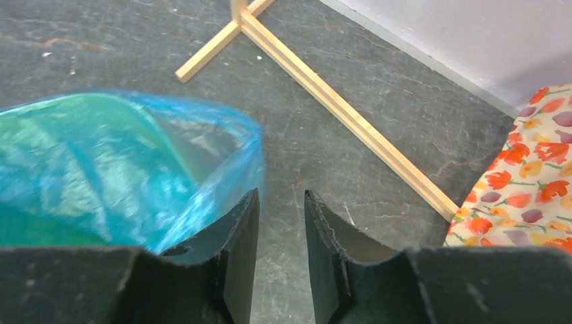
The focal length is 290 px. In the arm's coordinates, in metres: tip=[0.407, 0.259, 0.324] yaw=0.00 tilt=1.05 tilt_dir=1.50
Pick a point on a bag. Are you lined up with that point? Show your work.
Bag: pixel (129, 165)
Where the gripper would land if lowered vertically: (257, 205)
Offset right in the image ~ -0.093 m
Offset up in the image ~ 0.021 m
Image right, in the arm's axes = (cos(yaw), sin(yaw)) = (cos(0.00), sin(0.00)) = (1.000, 0.000)
Image up, in the arm's axes = (-sin(yaw), cos(yaw)) = (0.000, 1.000)
Move = offset right * image right + offset up * image up = -0.093 * (1.000, 0.000) + 0.021 * (0.000, 1.000) = (-0.093, 0.021) m
New position = tip + move = (0.407, 0.259) + (-0.093, 0.021) = (0.314, 0.280) m
Distance to move = sqrt((-0.093)**2 + 0.021**2) = 0.095 m
Lined up (within 0.02 m)? 0.095 >= 0.02, so no
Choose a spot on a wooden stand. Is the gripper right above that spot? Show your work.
Wooden stand: pixel (245, 23)
Where the gripper would land if lowered vertically: (257, 205)
Offset right in the image ~ -0.026 m
Offset up in the image ~ 0.280 m
Image right, in the arm's axes = (cos(yaw), sin(yaw)) = (cos(0.00), sin(0.00)) = (1.000, 0.000)
Image up, in the arm's axes = (-sin(yaw), cos(yaw)) = (0.000, 1.000)
Move = offset right * image right + offset up * image up = -0.026 * (1.000, 0.000) + 0.280 * (0.000, 1.000) = (-0.026, 0.280) m
New position = tip + move = (0.407, 0.259) + (-0.026, 0.280) = (0.381, 0.539) m
Distance to move = sqrt((-0.026)**2 + 0.280**2) = 0.281 m
Lined up (within 0.02 m)? 0.281 >= 0.02, so no
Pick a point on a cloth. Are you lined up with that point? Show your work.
Cloth: pixel (515, 210)
Where the gripper would land if lowered vertically: (257, 205)
Offset right in the image ~ 0.334 m
Offset up in the image ~ -0.009 m
Image right, in the arm's axes = (cos(yaw), sin(yaw)) = (cos(0.00), sin(0.00)) = (1.000, 0.000)
Image up, in the arm's axes = (-sin(yaw), cos(yaw)) = (0.000, 1.000)
Move = offset right * image right + offset up * image up = 0.334 * (1.000, 0.000) + (-0.009) * (0.000, 1.000) = (0.334, -0.009) m
New position = tip + move = (0.407, 0.259) + (0.334, -0.009) = (0.741, 0.250) m
Distance to move = sqrt(0.334**2 + (-0.009)**2) = 0.334 m
Lined up (within 0.02 m)? 0.334 >= 0.02, so no
